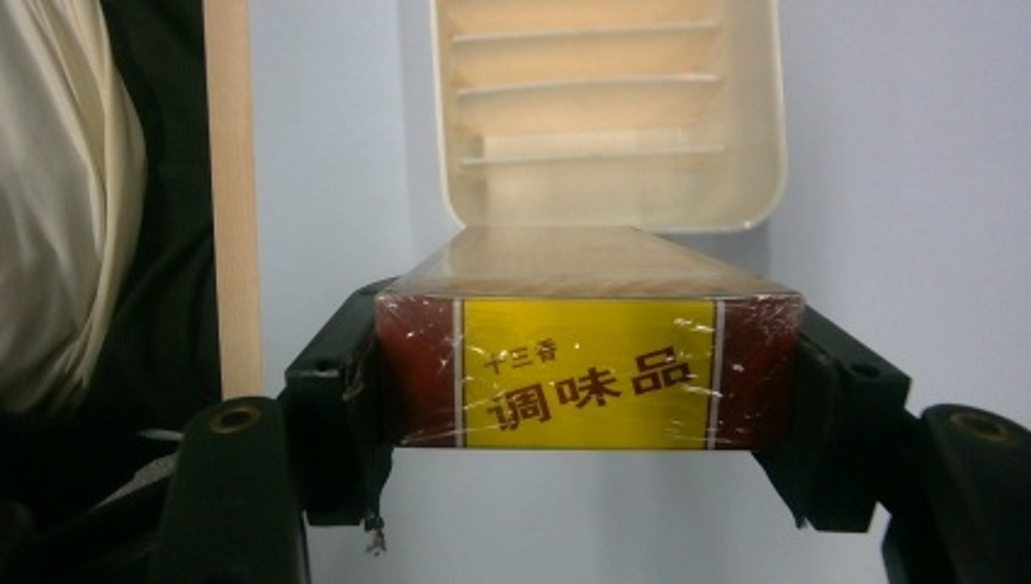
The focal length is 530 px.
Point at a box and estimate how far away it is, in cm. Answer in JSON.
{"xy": [575, 337], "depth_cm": 6.6}
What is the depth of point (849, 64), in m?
0.303
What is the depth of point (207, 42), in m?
0.313
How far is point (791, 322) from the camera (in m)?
0.066
